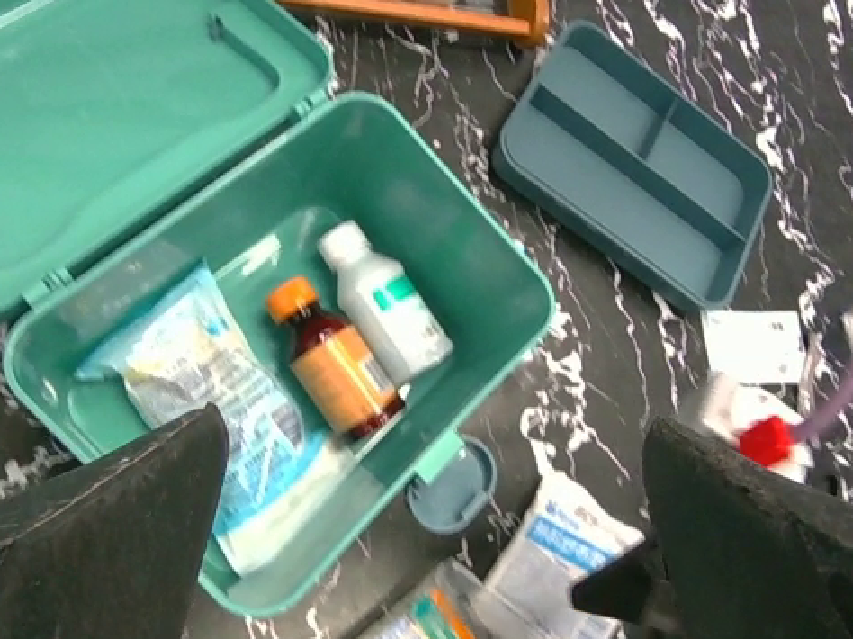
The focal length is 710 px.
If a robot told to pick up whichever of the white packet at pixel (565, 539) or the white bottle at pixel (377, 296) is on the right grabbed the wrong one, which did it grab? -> the white bottle
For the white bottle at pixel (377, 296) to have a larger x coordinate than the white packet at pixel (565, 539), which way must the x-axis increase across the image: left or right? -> left
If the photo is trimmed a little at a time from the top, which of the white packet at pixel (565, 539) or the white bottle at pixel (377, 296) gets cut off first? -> the white bottle
